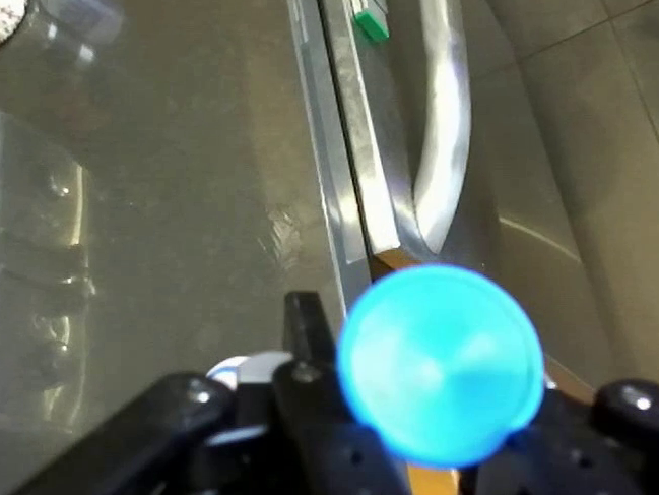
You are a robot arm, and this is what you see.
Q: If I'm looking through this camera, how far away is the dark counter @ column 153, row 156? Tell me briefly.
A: Approximately 0.430 m.
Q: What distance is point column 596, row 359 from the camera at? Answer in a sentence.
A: That's 1.085 m.
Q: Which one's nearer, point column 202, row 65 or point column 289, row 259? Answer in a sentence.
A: Point column 289, row 259 sits closer.
